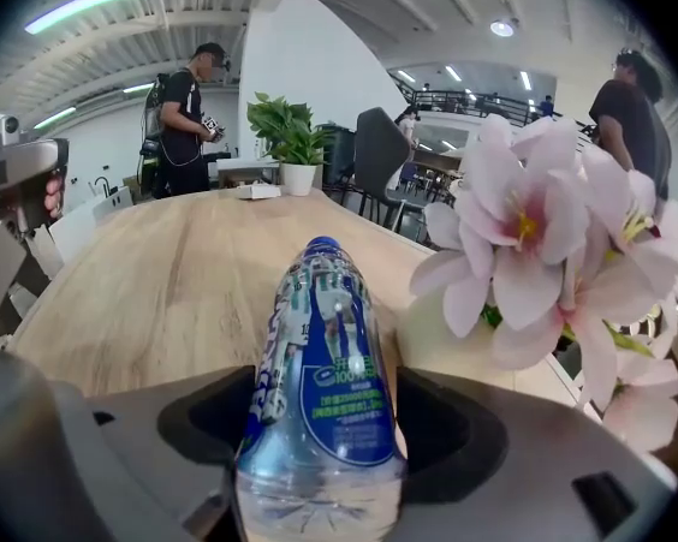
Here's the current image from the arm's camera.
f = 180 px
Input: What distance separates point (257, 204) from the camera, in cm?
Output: ~43.0 centimetres
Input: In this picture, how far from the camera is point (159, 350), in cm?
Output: ~10.0 centimetres
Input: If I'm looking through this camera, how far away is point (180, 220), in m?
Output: ~0.307 metres
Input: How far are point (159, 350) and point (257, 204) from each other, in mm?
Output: ~411 millimetres
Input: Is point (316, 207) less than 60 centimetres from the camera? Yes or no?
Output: yes
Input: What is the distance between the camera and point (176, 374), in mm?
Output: ~91 millimetres
